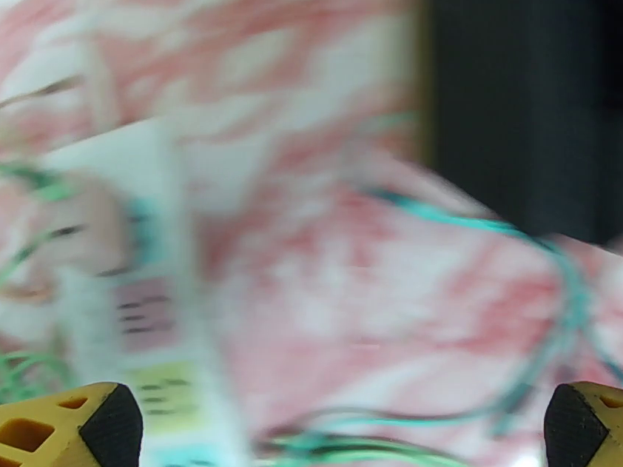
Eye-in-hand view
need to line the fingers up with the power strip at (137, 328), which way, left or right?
Left

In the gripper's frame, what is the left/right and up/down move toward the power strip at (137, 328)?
Left by 8.8 cm, down by 8.6 cm

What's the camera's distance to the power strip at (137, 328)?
22.0 cm

